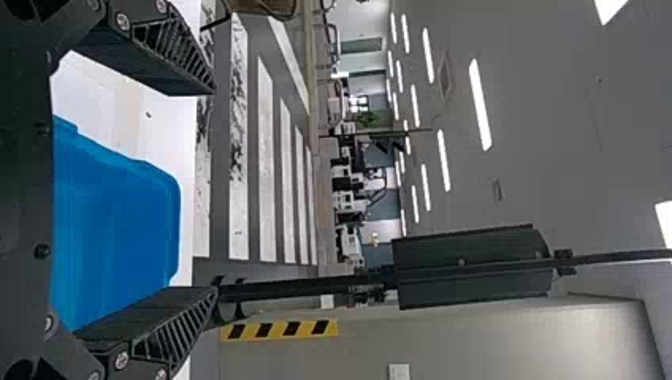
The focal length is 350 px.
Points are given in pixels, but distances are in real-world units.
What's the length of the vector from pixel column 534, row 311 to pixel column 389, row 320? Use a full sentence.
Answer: Measured point to point, pixel column 534, row 311 and pixel column 389, row 320 are 90 centimetres apart.
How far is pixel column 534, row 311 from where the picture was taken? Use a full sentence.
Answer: The camera is separated from pixel column 534, row 311 by 211 centimetres.
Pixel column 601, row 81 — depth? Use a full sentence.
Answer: Relative to the camera, pixel column 601, row 81 sits at a depth of 235 centimetres.
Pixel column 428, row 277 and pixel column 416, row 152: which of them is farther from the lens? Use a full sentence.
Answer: Of the two, pixel column 428, row 277 and pixel column 416, row 152, the farther is pixel column 416, row 152.
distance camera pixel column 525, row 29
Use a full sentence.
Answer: Seen from the camera, pixel column 525, row 29 lies at a depth of 326 centimetres.
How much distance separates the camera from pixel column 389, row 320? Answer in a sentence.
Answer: The distance from the camera to pixel column 389, row 320 comes out to 218 centimetres.
